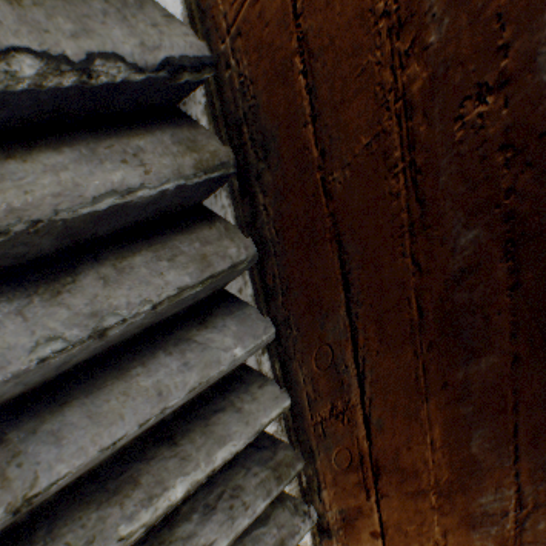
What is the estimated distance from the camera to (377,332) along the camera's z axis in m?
1.49

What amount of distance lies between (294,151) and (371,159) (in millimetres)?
263

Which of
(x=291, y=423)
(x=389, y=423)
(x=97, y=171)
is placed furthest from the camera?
(x=291, y=423)

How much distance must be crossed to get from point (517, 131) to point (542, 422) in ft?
2.49

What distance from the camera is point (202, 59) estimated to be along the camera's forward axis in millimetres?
1511

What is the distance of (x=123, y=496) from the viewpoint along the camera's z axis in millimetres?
1495

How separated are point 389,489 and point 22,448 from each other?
3.86 ft

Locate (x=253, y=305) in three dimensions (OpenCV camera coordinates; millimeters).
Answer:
(-59, 119, 1817)

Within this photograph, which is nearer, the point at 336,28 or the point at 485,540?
the point at 336,28

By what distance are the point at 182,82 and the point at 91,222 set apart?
19.5 inches

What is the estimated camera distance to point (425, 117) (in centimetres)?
114

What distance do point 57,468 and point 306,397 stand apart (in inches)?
33.8

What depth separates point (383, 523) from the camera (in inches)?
71.9

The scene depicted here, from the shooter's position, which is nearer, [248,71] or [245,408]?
[248,71]

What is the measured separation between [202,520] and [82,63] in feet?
4.73

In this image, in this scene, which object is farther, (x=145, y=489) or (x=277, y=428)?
(x=277, y=428)

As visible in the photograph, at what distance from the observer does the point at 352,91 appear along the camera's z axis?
125 centimetres

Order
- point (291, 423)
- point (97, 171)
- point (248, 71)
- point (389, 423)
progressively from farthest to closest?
point (291, 423) > point (389, 423) > point (248, 71) > point (97, 171)

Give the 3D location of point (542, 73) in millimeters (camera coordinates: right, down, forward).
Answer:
(548, -406, 938)

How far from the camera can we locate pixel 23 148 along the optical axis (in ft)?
4.21

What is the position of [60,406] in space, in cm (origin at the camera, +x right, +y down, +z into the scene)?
(-54, 35, 137)

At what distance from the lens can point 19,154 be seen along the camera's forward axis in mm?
1268

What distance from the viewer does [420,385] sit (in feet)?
4.76
